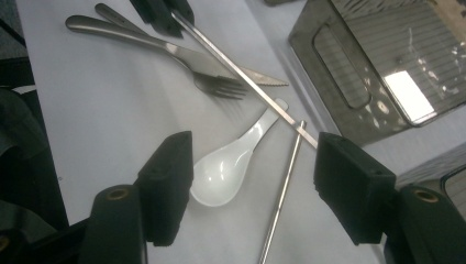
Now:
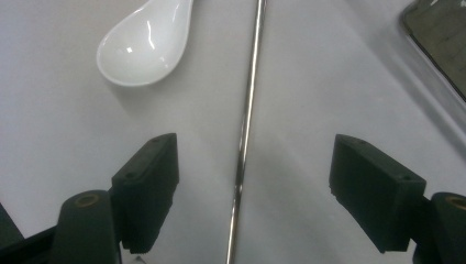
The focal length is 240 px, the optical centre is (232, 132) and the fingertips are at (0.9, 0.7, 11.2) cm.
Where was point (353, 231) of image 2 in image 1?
out of view
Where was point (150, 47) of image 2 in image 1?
[221, 179]
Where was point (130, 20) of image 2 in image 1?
[212, 157]
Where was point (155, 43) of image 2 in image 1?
[224, 177]
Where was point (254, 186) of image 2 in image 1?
out of view
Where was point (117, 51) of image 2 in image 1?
[202, 178]
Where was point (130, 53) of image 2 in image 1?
[210, 181]
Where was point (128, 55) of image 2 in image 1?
[209, 183]
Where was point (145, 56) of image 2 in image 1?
[218, 185]
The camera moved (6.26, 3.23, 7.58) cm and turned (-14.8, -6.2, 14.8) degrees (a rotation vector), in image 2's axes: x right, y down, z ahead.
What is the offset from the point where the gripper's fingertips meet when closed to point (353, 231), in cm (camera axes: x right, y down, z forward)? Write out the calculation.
In image 1: out of view, so can't triangulate
Depth ≈ 13.8 cm
Right of the camera = (x − centre x) × depth ÷ focal length = (353 − 232) × 13.8 ÷ 240 = 7.0 cm
Down from the camera = (y − centre y) × depth ÷ focal length = (231 − 132) × 13.8 ÷ 240 = 5.7 cm
From the fingertips = (right, down, depth) − fingertips = (7.0, 5.7, 13.8) − (0.9, 0.7, 11.2) = (6.1, 5.0, 2.6) cm
Between the fingers? no
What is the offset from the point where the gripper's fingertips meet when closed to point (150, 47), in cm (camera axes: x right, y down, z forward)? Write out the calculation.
In image 1: (221, 179)
Lens distortion: small
Corrected for the turn = (221, 179) rotated by (14.8, 6.2, -14.8) degrees = (251, 115)
Shift in x = 251 − 150 = 101 px
Pixels from centre = 251 − 232 = 19 px
Depth = (focal length × move right − pixels from centre × move ahead) ÷ shift = (240 × 6.26 − 19 × 7.58) ÷ 101 = (1502.4 − 144.02) ÷ 101 = 1358.38 ÷ 101 = 13.4 cm
Right of the camera = (x − centre x) × depth ÷ focal length = (150 − 232) × 13.4 ÷ 240 = -4.6 cm
Down from the camera = (y − centre y) × depth ÷ focal length = (47 − 132) × 13.4 ÷ 240 = -4.7 cm
From the fingertips = (right, down, depth) − fingertips = (-4.6, -4.7, 13.4) − (0.9, 0.7, 11.2) = (-5.5, -5.4, 2.2) cm
Between the fingers? no
